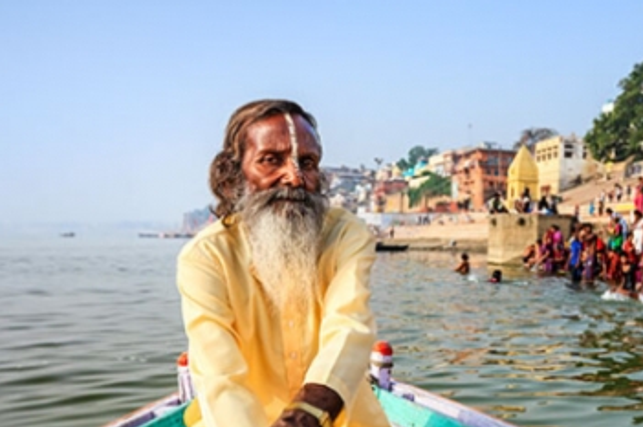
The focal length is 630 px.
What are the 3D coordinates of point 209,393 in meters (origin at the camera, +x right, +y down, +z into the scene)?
(-0.34, 0.56, 1.97)

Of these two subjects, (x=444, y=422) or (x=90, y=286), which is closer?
(x=444, y=422)

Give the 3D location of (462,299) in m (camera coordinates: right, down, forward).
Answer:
(3.69, 2.26, 16.13)

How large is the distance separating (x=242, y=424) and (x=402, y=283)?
68.0 ft

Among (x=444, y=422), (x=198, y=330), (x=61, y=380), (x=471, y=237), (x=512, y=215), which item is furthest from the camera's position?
(x=471, y=237)

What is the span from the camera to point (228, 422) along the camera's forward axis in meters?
1.92

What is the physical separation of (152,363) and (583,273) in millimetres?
15220

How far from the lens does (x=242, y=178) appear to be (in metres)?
2.52

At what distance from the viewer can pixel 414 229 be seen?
5693 cm

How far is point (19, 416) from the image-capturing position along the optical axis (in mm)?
6430

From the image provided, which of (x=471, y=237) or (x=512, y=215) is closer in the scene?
(x=512, y=215)

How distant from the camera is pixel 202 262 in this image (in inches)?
89.7

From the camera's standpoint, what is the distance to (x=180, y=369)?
434cm

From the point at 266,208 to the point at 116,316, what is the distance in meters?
12.5

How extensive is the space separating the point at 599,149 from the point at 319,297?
64.9 m

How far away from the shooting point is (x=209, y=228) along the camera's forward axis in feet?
8.10

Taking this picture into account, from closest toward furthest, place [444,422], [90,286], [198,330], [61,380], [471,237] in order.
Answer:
[198,330], [444,422], [61,380], [90,286], [471,237]

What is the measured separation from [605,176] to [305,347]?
6461 centimetres

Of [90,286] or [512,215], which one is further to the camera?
[512,215]

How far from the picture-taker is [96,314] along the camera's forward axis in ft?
46.9

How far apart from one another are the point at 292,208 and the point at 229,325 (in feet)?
1.56

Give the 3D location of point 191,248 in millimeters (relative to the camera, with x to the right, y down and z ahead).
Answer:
(-464, 131, 2343)

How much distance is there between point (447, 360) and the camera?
28.7 ft
